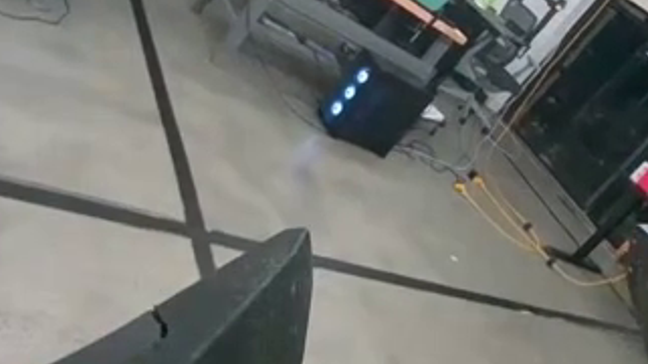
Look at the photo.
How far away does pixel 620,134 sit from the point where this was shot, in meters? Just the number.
4.640
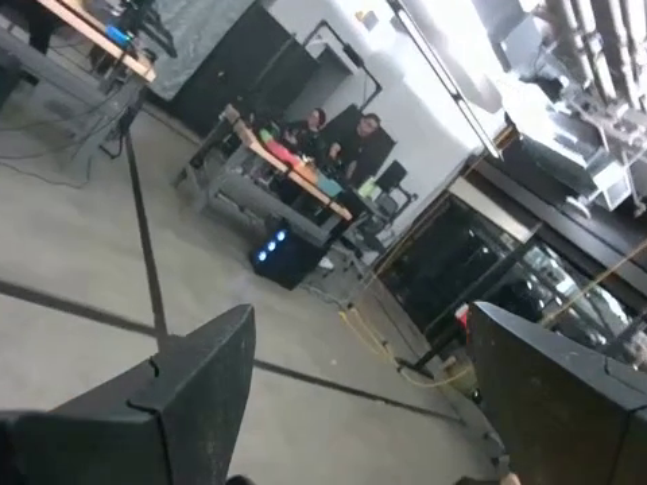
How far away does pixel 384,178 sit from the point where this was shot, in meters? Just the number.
4.341
